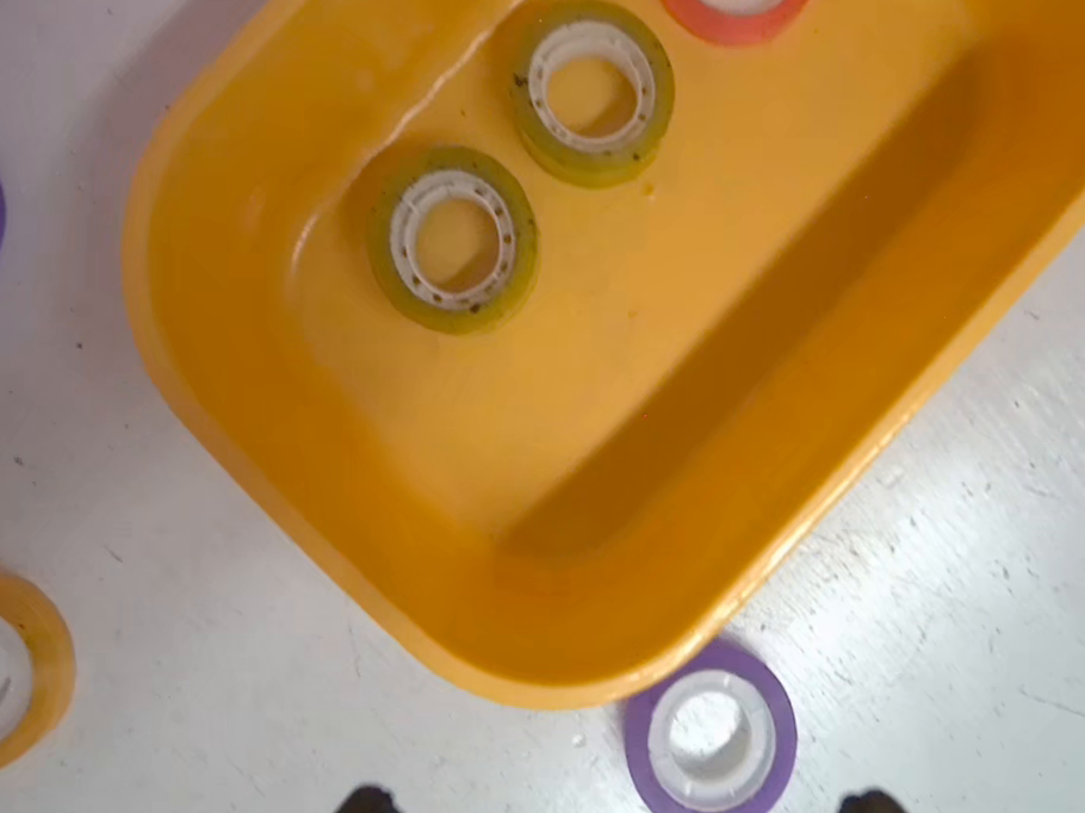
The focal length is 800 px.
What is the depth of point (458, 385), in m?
0.242
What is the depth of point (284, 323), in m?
0.235
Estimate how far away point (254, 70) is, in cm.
18.0
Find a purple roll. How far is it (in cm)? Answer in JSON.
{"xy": [708, 795], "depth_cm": 25.1}
